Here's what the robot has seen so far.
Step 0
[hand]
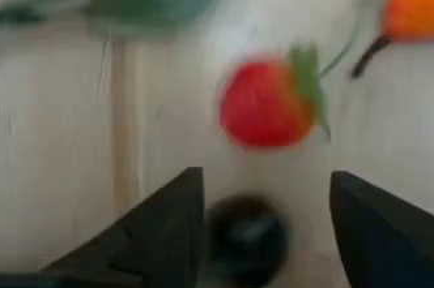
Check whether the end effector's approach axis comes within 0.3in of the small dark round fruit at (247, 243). no
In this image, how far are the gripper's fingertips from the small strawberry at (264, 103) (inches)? I'd put it at 0.9in.
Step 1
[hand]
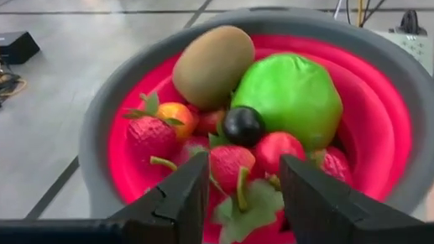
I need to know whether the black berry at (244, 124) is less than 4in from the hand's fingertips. yes
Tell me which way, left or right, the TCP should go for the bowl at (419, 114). Hmm, right.
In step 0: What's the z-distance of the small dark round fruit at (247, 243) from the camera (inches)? Its depth is about 4.7in.
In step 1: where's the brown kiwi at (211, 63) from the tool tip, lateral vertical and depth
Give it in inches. That's 0.7in left, 1.0in up and 4.0in forward.
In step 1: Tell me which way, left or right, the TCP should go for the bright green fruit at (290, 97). Pretty sure it's right.
